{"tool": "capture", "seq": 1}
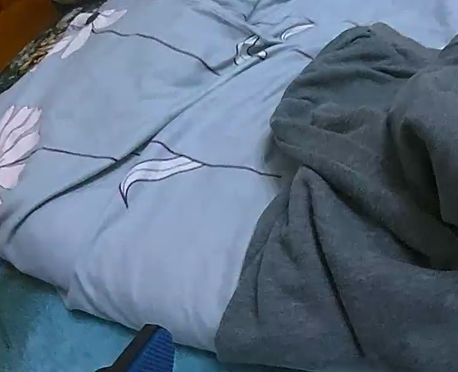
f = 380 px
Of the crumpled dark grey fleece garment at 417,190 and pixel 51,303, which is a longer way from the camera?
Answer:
My answer is pixel 51,303.
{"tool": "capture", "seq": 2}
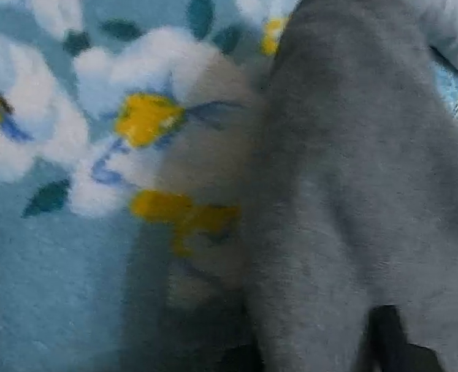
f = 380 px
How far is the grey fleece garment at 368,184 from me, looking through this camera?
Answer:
It's 0.113 m away.
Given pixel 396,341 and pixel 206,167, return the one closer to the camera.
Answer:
Going with pixel 396,341.
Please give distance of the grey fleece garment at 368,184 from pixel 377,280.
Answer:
My estimate is 0.032 m.
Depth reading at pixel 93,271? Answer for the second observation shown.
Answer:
0.135 m, roughly.
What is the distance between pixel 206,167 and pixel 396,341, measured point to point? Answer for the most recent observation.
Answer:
It comes to 0.100 m.
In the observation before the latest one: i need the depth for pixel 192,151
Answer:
0.319 m.
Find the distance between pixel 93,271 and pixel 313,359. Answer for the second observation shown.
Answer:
Straight line: 0.087 m.
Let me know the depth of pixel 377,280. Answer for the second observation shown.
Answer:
0.111 m.
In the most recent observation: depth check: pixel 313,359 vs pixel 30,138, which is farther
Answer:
Pixel 30,138 is farther.
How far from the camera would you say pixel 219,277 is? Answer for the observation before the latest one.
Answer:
Pixel 219,277 sits about 0.239 m away.
